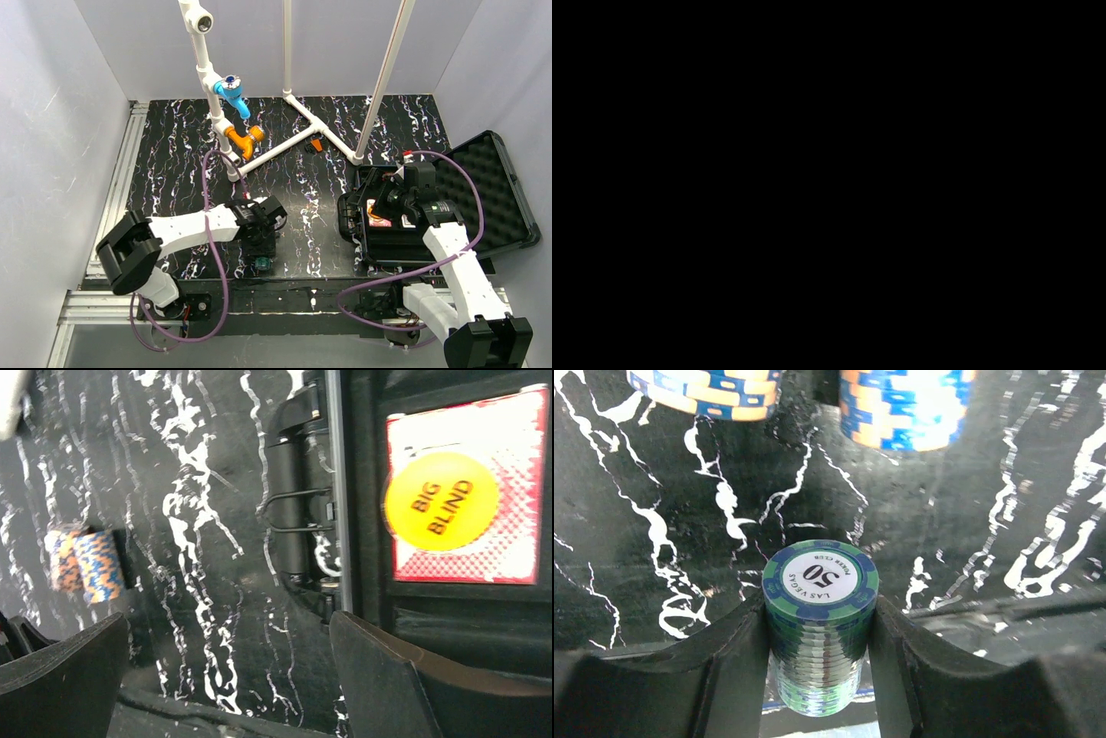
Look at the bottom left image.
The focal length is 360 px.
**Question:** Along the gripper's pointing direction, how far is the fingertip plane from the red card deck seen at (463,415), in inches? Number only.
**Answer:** 3.4

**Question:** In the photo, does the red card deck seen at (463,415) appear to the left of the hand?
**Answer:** No

